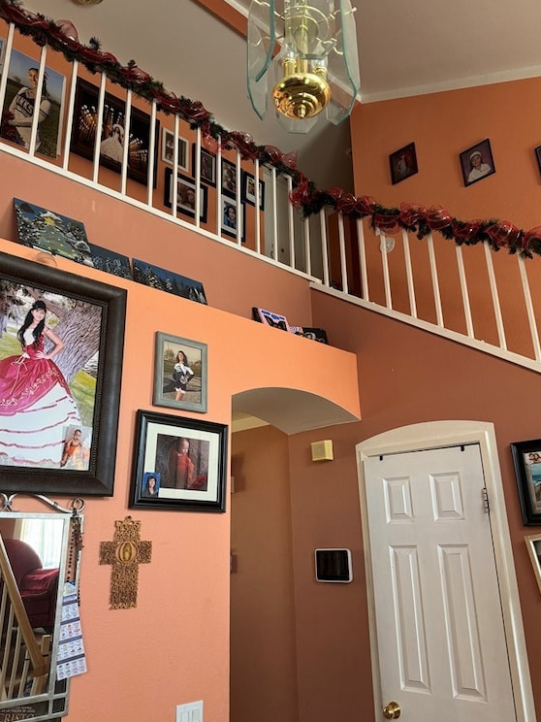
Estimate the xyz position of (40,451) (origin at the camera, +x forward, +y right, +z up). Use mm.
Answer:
(1966, -813, -319)

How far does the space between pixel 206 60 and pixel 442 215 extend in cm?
252

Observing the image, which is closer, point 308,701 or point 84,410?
point 84,410

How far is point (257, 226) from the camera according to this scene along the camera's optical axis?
3.38 meters

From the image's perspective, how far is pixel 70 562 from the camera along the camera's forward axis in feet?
6.37

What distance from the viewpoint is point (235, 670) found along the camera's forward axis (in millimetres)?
3841

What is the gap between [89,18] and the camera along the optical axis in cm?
387

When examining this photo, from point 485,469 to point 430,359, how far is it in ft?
2.14

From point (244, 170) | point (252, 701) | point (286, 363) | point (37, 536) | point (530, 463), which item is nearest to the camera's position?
point (37, 536)

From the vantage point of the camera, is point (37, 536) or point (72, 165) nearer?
point (37, 536)

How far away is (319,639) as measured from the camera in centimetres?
317

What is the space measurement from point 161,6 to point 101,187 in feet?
6.79

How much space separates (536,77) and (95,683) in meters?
4.39

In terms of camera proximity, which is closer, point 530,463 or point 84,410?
point 84,410

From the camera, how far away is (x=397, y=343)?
323cm

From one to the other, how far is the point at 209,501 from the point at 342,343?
1.46 metres

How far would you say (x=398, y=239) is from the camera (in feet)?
13.7

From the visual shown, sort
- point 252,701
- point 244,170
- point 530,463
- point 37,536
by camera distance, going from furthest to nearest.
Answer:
point 244,170, point 252,701, point 530,463, point 37,536

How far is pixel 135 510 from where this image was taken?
7.13 ft

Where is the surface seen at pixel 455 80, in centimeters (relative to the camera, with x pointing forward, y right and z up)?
(421, 140, 213)

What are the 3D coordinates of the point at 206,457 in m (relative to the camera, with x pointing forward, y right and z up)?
(2.48, -0.28, -0.43)

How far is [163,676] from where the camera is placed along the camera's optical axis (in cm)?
209

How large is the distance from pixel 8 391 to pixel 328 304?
2.15m
